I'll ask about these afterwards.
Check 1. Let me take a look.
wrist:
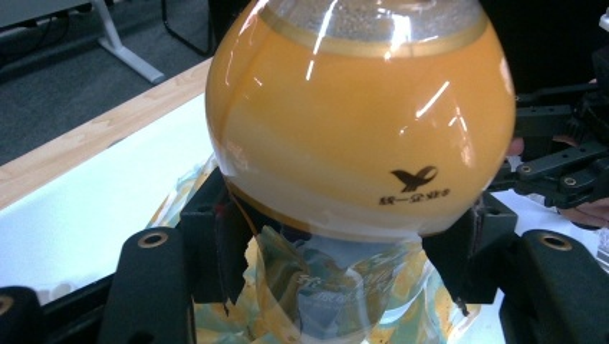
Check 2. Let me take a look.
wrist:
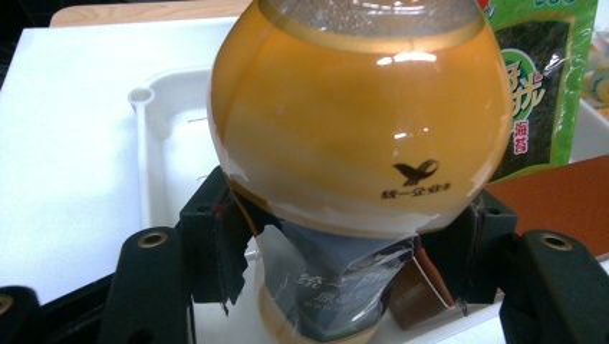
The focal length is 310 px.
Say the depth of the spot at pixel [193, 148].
Estimated at 8.8 in.
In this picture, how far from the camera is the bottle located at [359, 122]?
Around 2.2 in.
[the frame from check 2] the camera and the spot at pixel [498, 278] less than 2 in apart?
no
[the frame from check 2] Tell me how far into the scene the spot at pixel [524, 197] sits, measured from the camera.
It's about 6.1 in away.
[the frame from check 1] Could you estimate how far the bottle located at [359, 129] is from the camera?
That's 2.2 in.
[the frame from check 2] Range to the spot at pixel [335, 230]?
Maybe 2.6 in.
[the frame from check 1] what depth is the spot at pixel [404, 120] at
It's about 2.2 in away.
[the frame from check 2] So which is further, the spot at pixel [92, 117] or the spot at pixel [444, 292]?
Farther: the spot at pixel [92, 117]
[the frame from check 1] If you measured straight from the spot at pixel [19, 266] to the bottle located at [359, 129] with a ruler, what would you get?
~14.1 in
